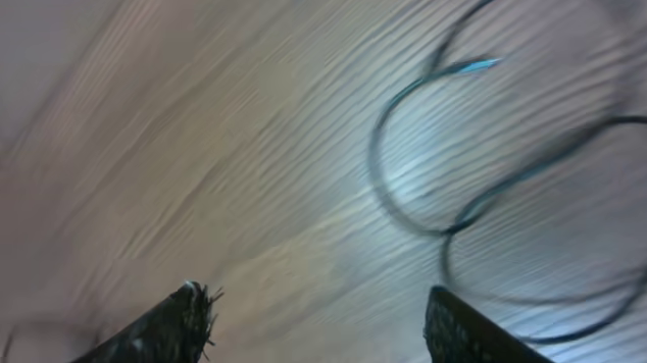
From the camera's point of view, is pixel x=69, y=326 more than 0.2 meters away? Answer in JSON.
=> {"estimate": true}
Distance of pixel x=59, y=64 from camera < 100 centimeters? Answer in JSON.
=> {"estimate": true}
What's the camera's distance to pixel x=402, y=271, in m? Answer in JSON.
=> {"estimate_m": 0.323}
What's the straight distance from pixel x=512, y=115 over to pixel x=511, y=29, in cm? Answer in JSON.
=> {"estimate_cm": 7.1}
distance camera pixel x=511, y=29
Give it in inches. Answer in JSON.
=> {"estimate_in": 10.7}
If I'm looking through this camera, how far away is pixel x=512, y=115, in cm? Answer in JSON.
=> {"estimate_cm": 27.7}
